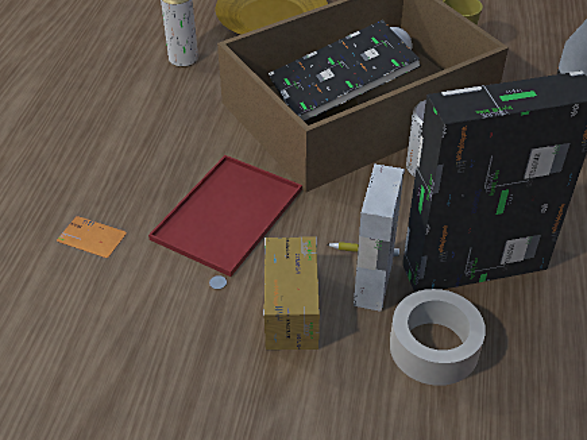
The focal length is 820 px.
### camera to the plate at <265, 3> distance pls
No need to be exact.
160cm.

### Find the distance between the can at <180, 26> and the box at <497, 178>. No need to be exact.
67cm.

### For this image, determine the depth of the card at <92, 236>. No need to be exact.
117cm.

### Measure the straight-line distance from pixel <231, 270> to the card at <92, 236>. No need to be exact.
22cm.

